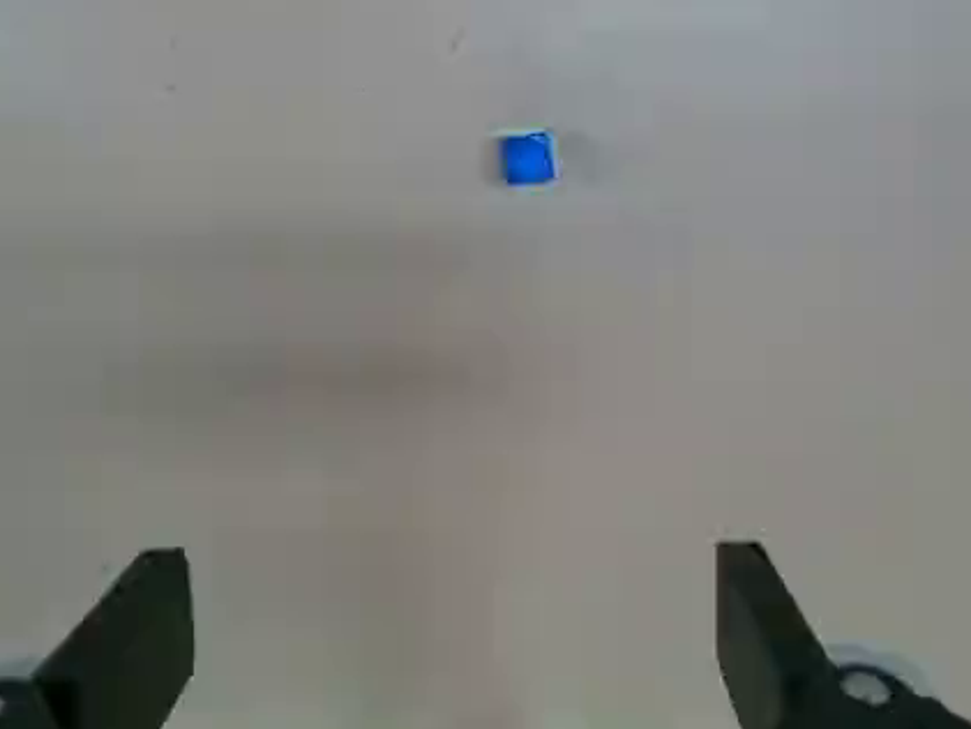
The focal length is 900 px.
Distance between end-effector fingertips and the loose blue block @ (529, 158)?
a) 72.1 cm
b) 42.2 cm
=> b
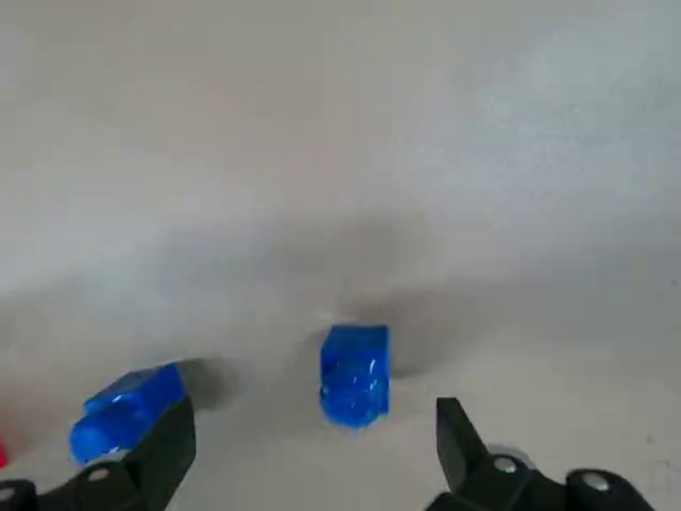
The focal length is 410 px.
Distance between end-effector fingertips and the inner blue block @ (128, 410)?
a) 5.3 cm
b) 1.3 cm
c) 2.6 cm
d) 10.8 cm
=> d
